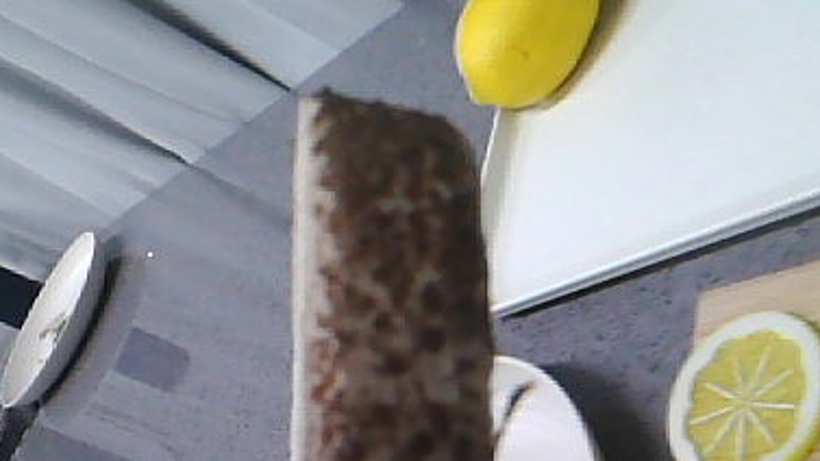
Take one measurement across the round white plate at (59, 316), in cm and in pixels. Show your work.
True span ~ 19.9 cm
Opposite edges: (16, 404), (96, 243)
Span in pixels = sqrt((96 - 16)**2 + (404 - 243)**2) = 180 px
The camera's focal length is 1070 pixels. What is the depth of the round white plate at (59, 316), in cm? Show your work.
Depth = focal length * true span / span in pixels = 1070 * 19.9 / 180 = 118.3 cm
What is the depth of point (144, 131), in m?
1.115
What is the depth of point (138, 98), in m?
1.064
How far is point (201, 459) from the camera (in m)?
0.732
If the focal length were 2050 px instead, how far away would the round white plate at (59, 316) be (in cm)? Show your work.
Depth = focal length * true span / span in pixels = 2050 * 19.9 / 180 = 226.6 cm
